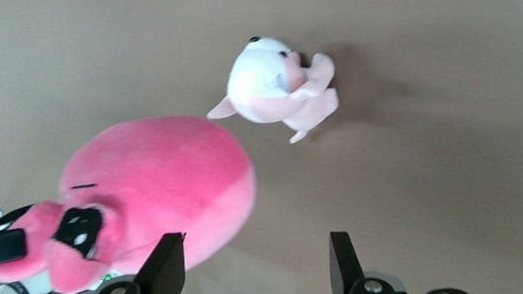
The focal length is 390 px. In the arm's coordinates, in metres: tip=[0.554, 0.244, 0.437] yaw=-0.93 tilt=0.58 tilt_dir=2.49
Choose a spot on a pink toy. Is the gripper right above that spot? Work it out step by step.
Pink toy: pixel (271, 89)
Spot straight below the gripper: (442, 76)
Error right in the picture ≈ -0.171 m
Error up in the picture ≈ -0.006 m
Picture right, in the arm's axes = (cos(yaw), sin(yaw)) = (cos(-0.93), sin(-0.93)) = (0.598, -0.802)
Picture up, in the arm's axes = (-sin(yaw), cos(yaw)) = (0.802, 0.598)
Move = error right × picture right + error up × picture up = -0.171 × (0.598, -0.802) + (-0.006) × (0.802, 0.598) = (-0.107, 0.134) m
New position = tip + move = (0.554, 0.244) + (-0.107, 0.134) = (0.447, 0.378) m
Length of the move = √((-0.107)² + 0.134²) = 0.171 m
Lined up (within 0.02 m)? 0.171 ≥ 0.02, so no
